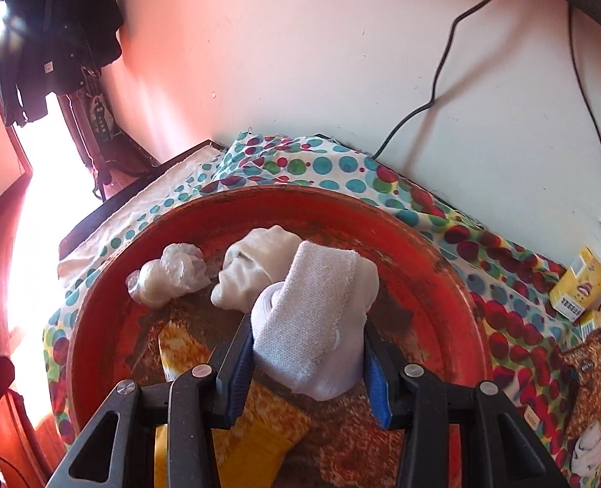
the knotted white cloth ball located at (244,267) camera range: 0.177 m
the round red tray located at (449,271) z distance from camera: 0.191 m
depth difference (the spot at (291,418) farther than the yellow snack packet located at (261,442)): 0.025 m
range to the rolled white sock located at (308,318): 0.085 m
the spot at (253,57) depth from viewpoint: 0.381 m
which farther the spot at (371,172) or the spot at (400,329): the spot at (371,172)
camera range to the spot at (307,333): 0.084 m
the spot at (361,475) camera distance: 0.126 m
